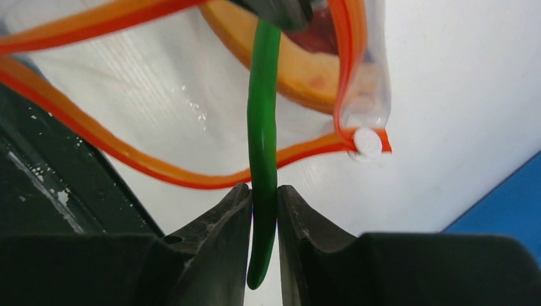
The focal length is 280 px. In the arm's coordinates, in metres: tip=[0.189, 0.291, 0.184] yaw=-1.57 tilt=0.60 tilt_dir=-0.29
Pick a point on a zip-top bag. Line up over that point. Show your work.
Zip-top bag: at (159, 83)
Spot straight below the gripper: (263, 185)
Offset right in the picture ~ -0.077 m
Offset up in the picture ~ 0.044 m
Picture right, in the arm's axes = (cos(yaw), sin(yaw)) = (cos(-1.57), sin(-1.57)) = (0.001, -1.000)
Picture up, in the arm's axes = (-sin(yaw), cos(yaw)) = (1.000, 0.001)
Move = offset right * picture right + offset up * picture up = -0.077 * (0.001, -1.000) + 0.044 * (1.000, 0.001) = (0.044, 0.077) m
Goal = tip + move = (0.189, 0.291) + (0.044, 0.077) = (0.233, 0.368) m
Distance to move = sqrt(0.044**2 + 0.077**2) = 0.089 m
Lined up before moving (within 0.02 m)? 0.089 >= 0.02, so no
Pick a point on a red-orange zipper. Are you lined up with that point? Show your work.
Red-orange zipper: at (140, 162)
Spot straight below the gripper: (263, 185)
Offset right in the picture ~ -0.106 m
Offset up in the picture ~ -0.040 m, after correcting for the viewing angle (in raw pixels, the point is above the landing spot)
Picture right, in the arm's axes = (cos(yaw), sin(yaw)) = (cos(-1.57), sin(-1.57)) = (0.001, -1.000)
Picture up, in the arm's axes = (-sin(yaw), cos(yaw)) = (1.000, 0.001)
Move = offset right * picture right + offset up * picture up = -0.106 * (0.001, -1.000) + (-0.040) * (1.000, 0.001) = (-0.040, 0.106) m
Goal = tip + move = (0.189, 0.291) + (-0.040, 0.106) = (0.149, 0.397) m
Distance to move = sqrt((-0.040)**2 + 0.106**2) = 0.113 m
Lined up (within 0.02 m)? 0.113 >= 0.02, so no
